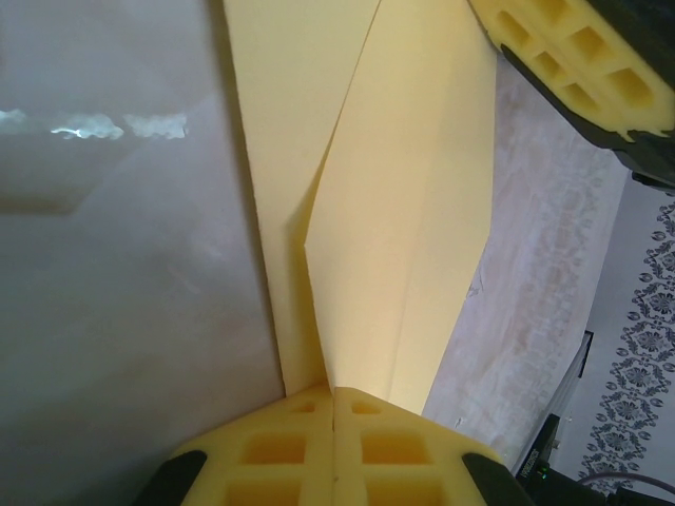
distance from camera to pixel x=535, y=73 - 110 millimetres.
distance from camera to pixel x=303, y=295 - 81 millimetres.
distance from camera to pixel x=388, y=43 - 82 millimetres.
